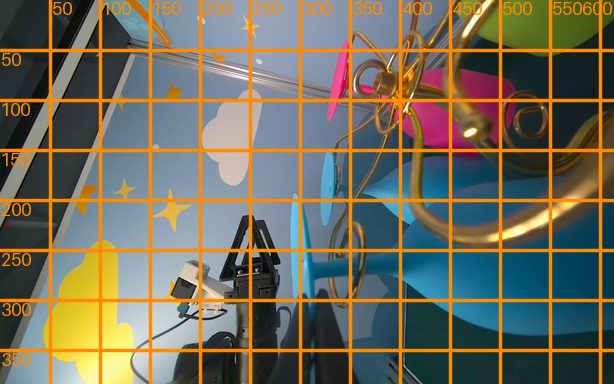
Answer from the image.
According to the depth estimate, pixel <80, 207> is 610 mm from the camera.
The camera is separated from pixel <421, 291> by 113 mm.
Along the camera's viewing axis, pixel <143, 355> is 583 mm out.
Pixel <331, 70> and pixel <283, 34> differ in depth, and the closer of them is pixel <283, 34>.
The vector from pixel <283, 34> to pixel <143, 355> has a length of 843 mm.
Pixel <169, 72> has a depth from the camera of 695 mm.
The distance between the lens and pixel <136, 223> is 622 mm.
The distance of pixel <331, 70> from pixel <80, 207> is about 793 mm.
